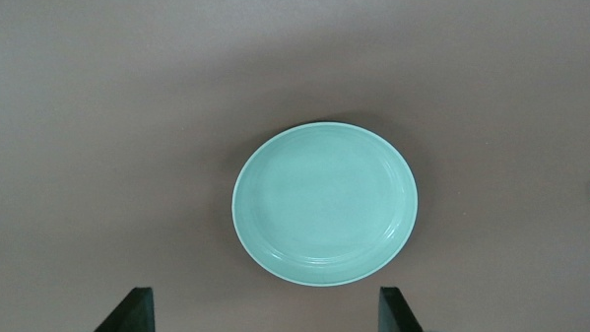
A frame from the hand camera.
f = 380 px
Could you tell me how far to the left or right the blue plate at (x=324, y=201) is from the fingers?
1.8 in to the right
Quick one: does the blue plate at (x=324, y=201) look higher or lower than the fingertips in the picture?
higher
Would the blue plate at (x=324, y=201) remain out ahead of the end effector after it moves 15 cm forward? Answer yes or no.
yes
